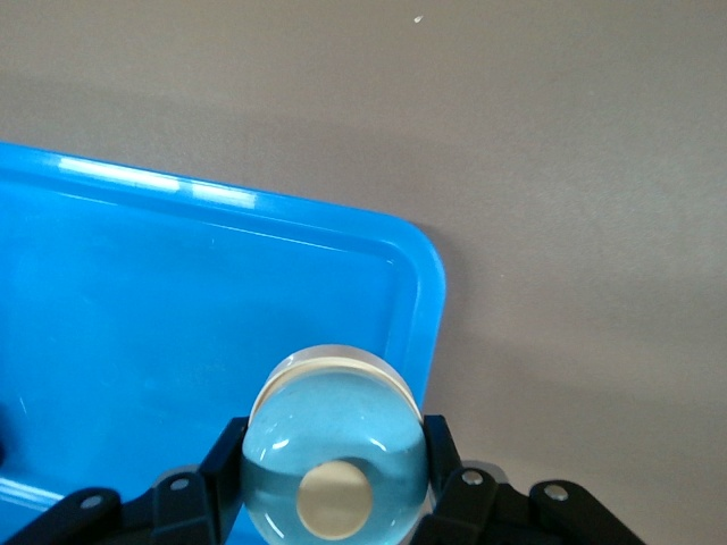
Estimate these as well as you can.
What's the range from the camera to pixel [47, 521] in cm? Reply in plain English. The z-distance from the camera to pixel [47, 521] is 9.7 cm.
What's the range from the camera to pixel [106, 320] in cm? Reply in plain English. The z-distance from the camera to pixel [106, 320] is 27.3 cm.
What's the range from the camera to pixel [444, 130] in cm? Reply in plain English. The z-distance from the camera to pixel [444, 130] is 23.6 cm.
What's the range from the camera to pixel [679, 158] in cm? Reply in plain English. The z-distance from the camera to pixel [679, 158] is 22.2 cm.
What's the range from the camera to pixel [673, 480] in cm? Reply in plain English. The z-distance from the camera to pixel [673, 480] is 24.1 cm.
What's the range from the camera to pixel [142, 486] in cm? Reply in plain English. The z-distance from the camera to pixel [142, 486] is 28.5 cm.
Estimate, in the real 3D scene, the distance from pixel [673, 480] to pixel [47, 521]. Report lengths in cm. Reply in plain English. The actual distance between pixel [673, 480] and pixel [47, 521] is close to 28.7 cm.
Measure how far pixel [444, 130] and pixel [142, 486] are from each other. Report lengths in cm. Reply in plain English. The vector from pixel [444, 130] to pixel [142, 486] has a length of 29.2 cm.
